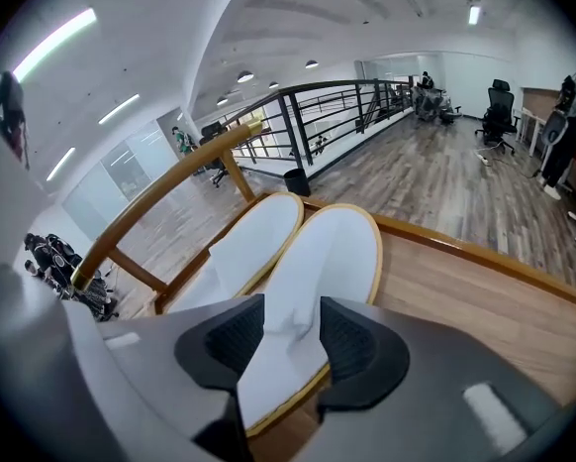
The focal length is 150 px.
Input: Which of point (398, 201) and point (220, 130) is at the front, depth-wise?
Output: It's point (398, 201).
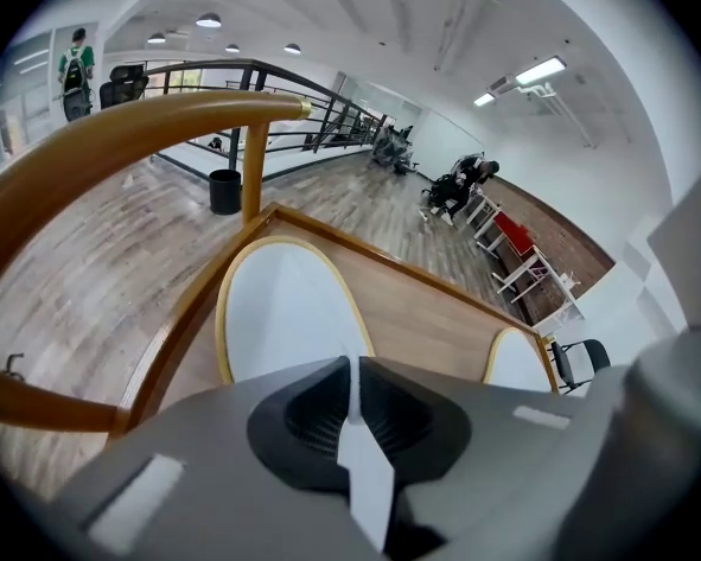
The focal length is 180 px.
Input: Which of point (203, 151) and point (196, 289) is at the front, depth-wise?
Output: It's point (196, 289).
